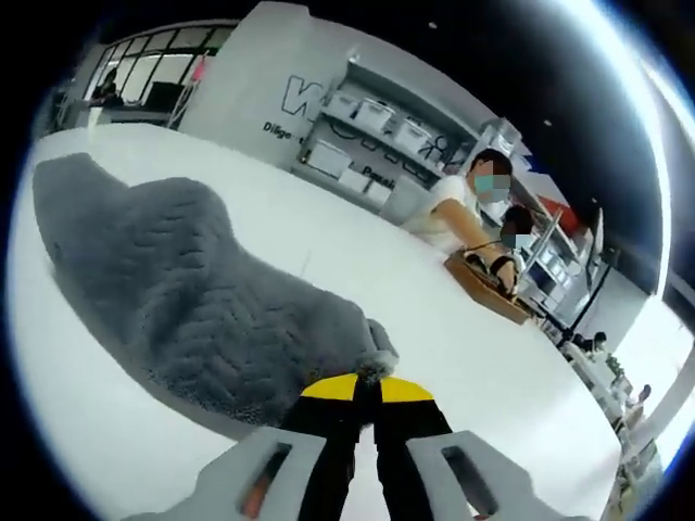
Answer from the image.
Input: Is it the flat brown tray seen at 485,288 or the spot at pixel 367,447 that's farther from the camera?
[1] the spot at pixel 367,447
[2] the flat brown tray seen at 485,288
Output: 2
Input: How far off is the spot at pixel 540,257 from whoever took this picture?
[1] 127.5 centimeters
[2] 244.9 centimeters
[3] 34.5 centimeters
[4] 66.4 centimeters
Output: 2
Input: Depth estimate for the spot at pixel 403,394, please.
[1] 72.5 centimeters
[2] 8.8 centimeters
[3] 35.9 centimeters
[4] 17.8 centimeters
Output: 2
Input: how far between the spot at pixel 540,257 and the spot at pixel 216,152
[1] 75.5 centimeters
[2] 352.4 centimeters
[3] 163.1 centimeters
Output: 2
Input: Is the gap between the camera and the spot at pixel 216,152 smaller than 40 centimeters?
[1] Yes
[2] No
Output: 2
